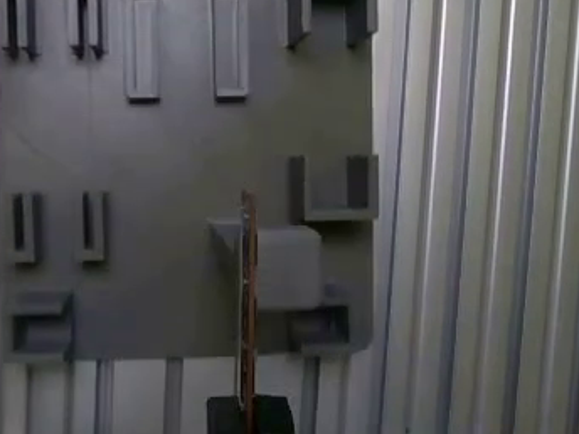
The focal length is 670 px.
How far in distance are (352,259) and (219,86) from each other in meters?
0.121

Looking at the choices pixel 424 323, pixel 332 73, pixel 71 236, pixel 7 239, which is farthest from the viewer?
pixel 424 323

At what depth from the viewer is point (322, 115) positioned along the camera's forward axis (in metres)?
0.373

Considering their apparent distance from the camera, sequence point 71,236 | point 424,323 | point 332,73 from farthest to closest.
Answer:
point 424,323
point 332,73
point 71,236

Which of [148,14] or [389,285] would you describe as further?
[389,285]

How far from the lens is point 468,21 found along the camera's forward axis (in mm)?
396

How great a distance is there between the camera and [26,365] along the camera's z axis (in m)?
0.355

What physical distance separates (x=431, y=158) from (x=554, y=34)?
0.328 feet

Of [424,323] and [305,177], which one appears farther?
[424,323]

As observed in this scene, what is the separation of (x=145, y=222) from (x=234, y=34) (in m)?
0.112

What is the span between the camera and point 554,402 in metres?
0.414

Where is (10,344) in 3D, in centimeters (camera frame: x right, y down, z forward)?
(-13.9, 6.4, 31.6)

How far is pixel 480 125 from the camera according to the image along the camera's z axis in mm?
396

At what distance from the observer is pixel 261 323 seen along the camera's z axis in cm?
37.4

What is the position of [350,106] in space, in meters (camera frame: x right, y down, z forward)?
(0.033, -0.061, 0.376)

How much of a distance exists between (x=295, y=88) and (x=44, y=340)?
0.192 m

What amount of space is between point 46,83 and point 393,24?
19.5 cm

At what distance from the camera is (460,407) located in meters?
0.404

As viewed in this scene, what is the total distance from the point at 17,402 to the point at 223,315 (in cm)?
12.6

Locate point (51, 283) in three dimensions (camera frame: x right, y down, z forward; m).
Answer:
(-0.130, 0.036, 0.350)

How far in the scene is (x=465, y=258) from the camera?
0.400 m

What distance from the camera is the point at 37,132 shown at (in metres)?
0.342

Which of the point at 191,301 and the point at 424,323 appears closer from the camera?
the point at 191,301
